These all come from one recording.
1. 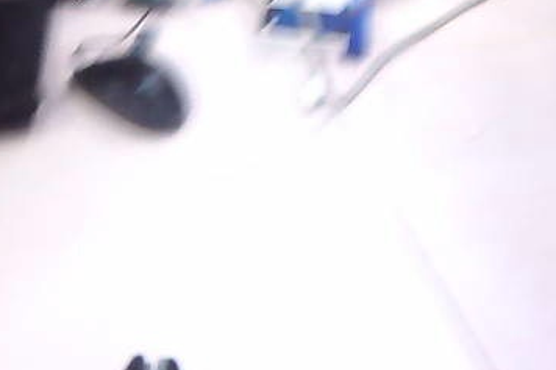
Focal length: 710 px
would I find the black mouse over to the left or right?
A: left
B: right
A

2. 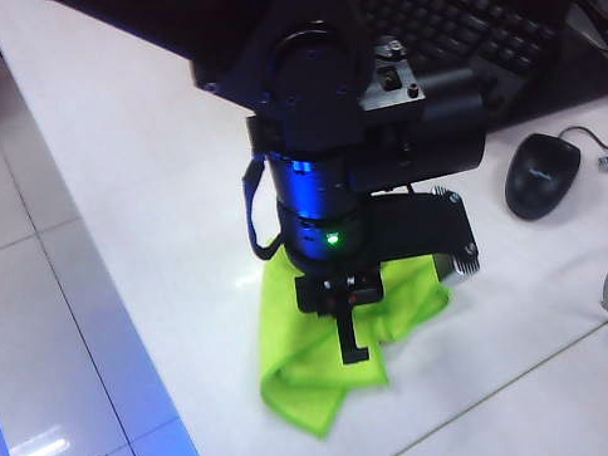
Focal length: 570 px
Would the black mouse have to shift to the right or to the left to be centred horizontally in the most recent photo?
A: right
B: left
B

